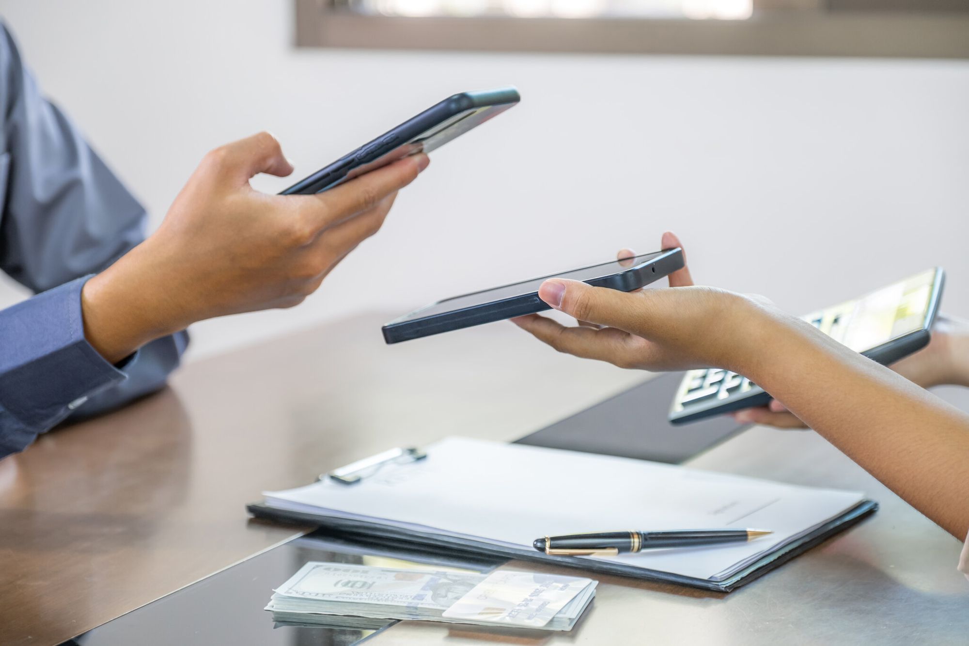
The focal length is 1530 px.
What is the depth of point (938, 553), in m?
0.776
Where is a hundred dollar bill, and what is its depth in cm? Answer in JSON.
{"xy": [428, 597], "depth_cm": 73.7}
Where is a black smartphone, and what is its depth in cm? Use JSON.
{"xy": [528, 297], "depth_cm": 78.4}
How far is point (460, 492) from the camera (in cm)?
87.0
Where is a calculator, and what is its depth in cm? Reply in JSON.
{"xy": [843, 323], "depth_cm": 95.9}
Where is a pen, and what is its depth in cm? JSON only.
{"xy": [638, 541], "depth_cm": 76.8}
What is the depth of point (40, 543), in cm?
83.4
